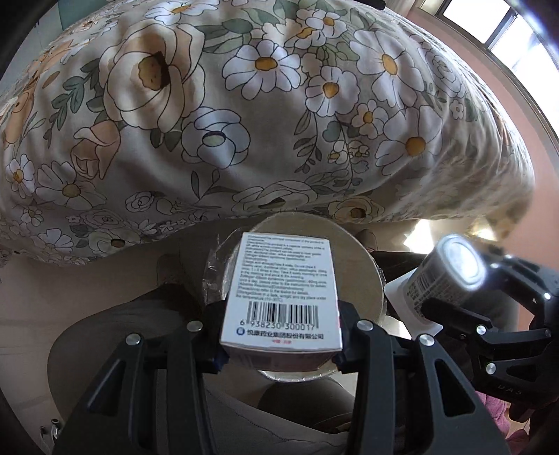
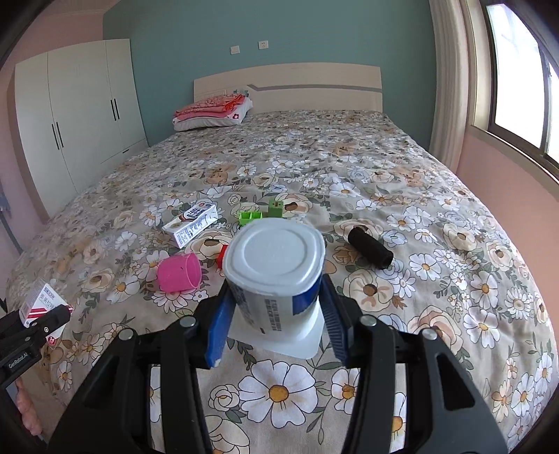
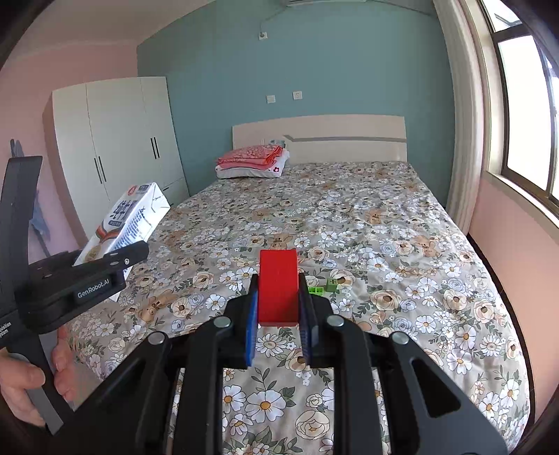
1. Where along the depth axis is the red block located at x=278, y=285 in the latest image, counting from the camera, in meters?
About 0.105 m.
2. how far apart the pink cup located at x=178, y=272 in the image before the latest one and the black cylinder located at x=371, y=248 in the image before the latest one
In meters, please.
About 0.284 m.
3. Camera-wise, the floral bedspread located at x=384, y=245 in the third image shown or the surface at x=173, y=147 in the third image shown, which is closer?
The floral bedspread located at x=384, y=245 in the third image shown.
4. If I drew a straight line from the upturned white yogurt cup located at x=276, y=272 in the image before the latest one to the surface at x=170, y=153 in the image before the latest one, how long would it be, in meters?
About 1.278 m.
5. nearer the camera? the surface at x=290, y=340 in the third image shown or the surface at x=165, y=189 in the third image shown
The surface at x=290, y=340 in the third image shown.
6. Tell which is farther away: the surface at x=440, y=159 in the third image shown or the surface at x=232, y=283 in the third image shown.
The surface at x=440, y=159 in the third image shown.
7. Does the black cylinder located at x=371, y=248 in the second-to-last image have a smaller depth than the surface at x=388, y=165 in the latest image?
Yes.
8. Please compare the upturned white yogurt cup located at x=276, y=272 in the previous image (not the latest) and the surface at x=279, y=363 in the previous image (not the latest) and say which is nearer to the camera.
The upturned white yogurt cup located at x=276, y=272 in the previous image (not the latest).
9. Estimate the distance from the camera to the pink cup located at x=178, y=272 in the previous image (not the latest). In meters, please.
About 0.279 m.
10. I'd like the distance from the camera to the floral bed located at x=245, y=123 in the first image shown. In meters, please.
About 0.125 m.
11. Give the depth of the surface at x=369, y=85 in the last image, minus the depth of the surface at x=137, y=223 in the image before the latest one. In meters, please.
1.062 m.
